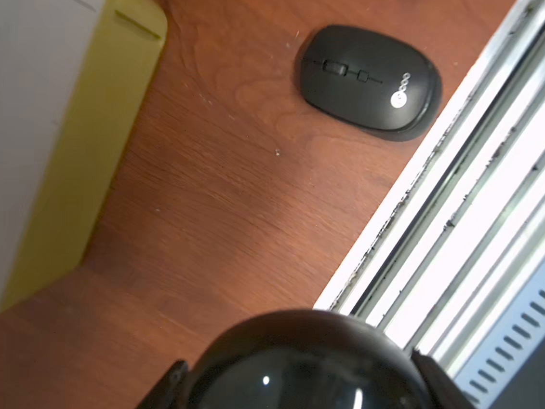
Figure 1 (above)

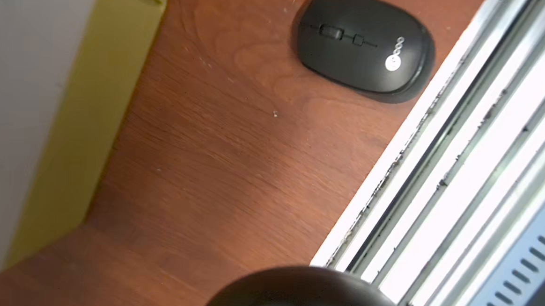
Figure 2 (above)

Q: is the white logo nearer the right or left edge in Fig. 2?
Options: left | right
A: right
